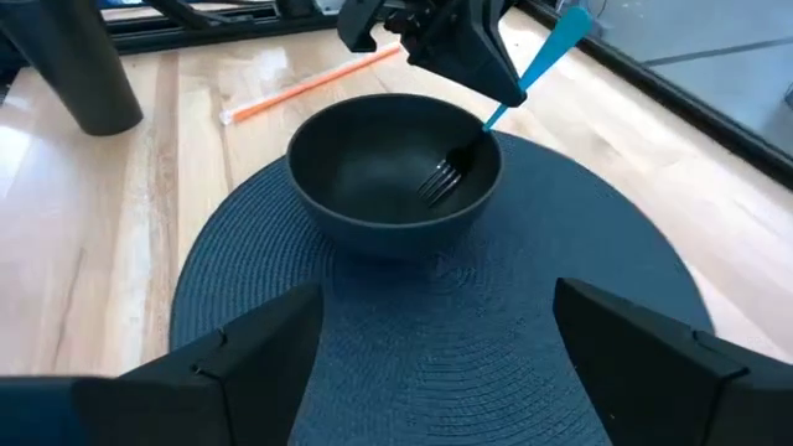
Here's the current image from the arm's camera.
**Which side of centre, right or left, is the only one the teal plastic handle is absent from?**
left

**Which side should I shove the teal plastic handle from, left or right, so it slides out of the frame across the more distant side edge?**
right

